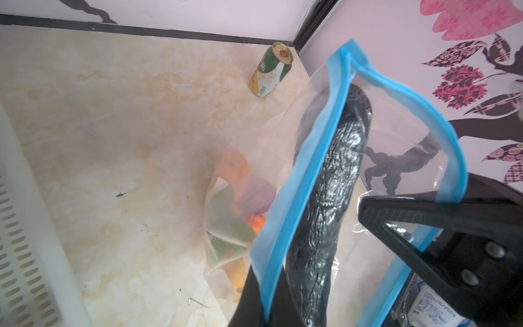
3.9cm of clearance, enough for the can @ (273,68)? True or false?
False.
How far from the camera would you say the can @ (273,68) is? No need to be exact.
About 0.40m.
